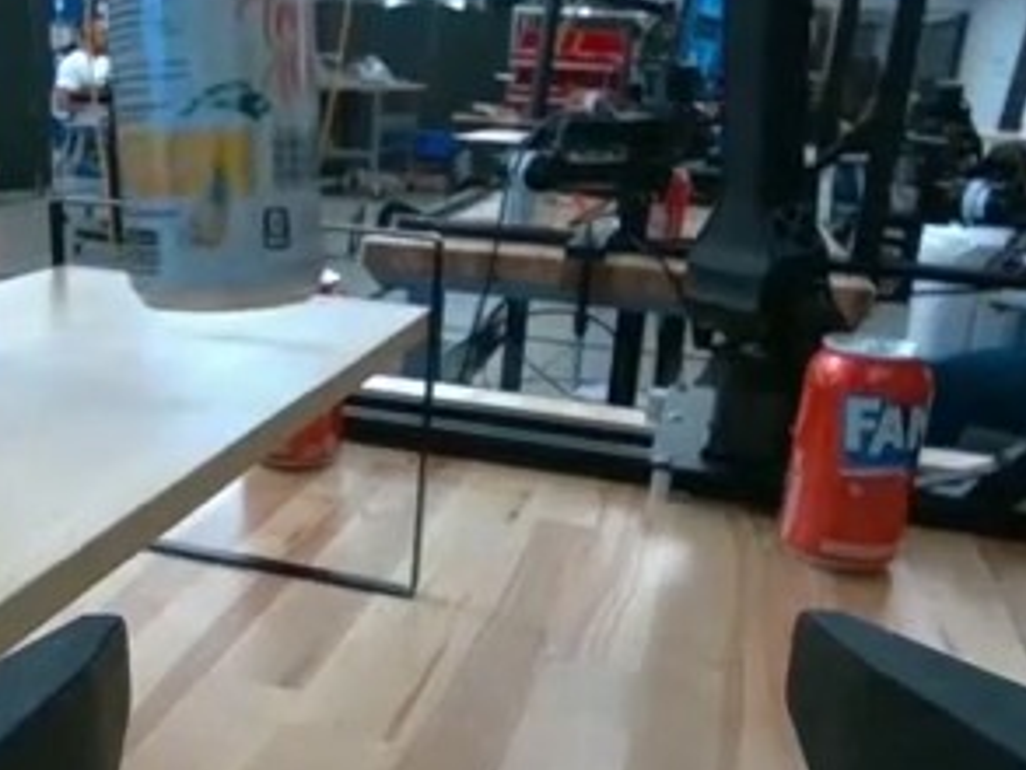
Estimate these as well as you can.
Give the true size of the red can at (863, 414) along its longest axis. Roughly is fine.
0.13 metres
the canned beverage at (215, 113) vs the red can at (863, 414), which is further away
the red can
